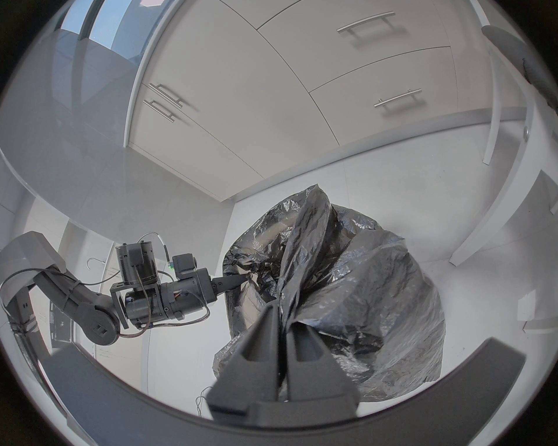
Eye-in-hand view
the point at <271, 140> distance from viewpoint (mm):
499
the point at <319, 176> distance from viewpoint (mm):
636
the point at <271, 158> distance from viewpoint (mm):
576
